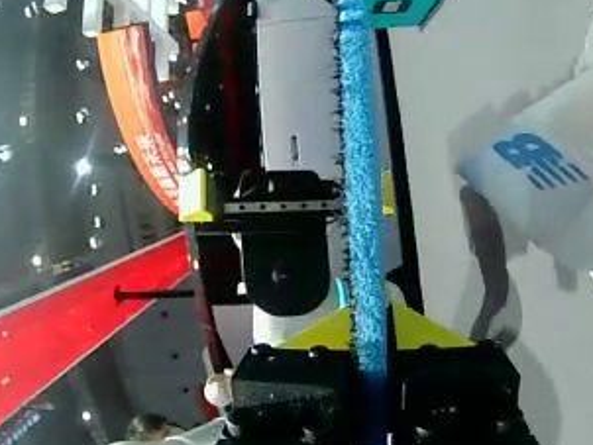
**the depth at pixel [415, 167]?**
About 85.0 cm.

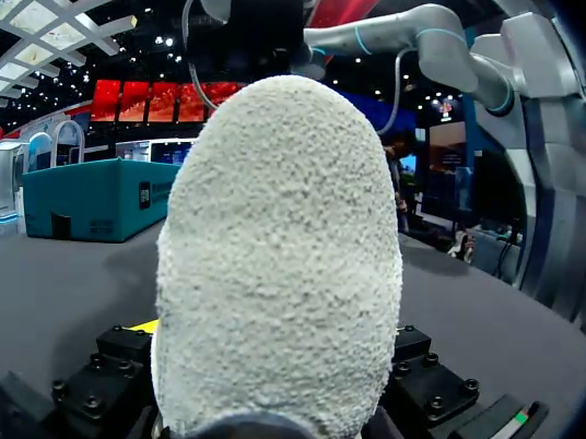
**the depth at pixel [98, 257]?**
About 23.8 cm.

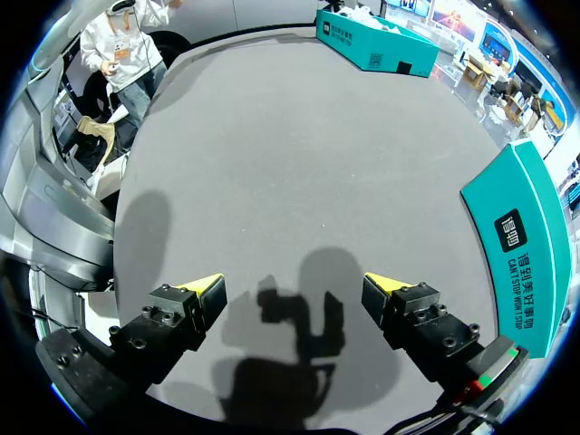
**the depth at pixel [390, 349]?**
About 16.3 cm.

